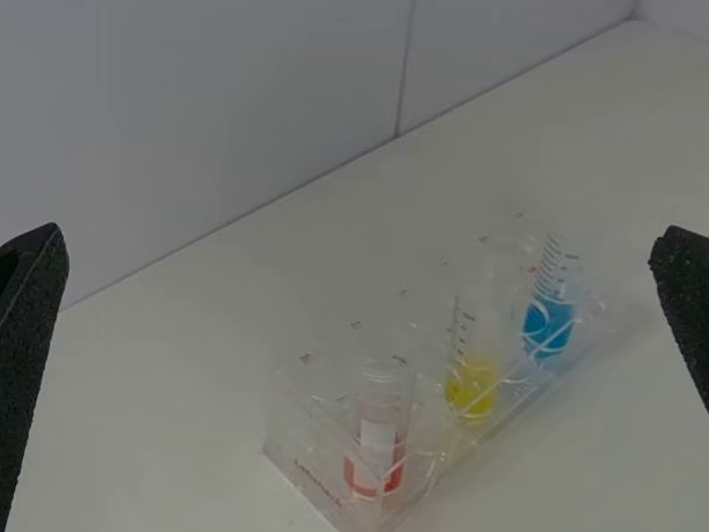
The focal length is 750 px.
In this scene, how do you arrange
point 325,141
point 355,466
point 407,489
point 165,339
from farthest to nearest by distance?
1. point 325,141
2. point 165,339
3. point 407,489
4. point 355,466

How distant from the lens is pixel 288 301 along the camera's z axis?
0.519 m

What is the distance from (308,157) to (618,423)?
0.989 feet

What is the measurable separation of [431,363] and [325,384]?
0.208 feet

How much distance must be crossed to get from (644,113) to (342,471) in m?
0.511

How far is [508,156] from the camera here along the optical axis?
661mm

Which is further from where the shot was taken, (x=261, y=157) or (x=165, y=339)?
(x=261, y=157)

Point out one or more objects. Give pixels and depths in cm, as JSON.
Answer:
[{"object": "red tube", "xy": [376, 436], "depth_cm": 35.0}]

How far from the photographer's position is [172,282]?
1.719ft

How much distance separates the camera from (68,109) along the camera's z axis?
42.0cm

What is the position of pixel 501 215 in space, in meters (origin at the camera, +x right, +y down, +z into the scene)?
(0.115, -0.040, 0.602)

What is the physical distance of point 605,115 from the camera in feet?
2.356

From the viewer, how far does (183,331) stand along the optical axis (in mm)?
493

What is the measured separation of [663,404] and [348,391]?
21.8cm

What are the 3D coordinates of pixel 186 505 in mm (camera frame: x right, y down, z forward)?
(-93, 132, 404)

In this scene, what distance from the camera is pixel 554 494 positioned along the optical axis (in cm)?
42.7

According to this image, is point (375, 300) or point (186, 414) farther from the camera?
point (375, 300)

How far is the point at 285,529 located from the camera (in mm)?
399
